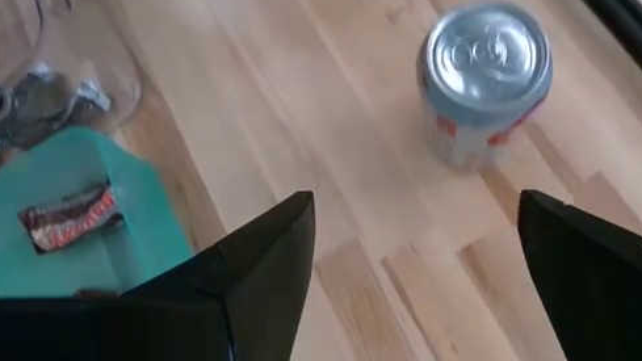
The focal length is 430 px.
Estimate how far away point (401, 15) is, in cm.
33.9
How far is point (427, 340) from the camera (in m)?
0.277
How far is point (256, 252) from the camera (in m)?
0.071
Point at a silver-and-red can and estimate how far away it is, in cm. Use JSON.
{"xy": [485, 82], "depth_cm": 18.8}
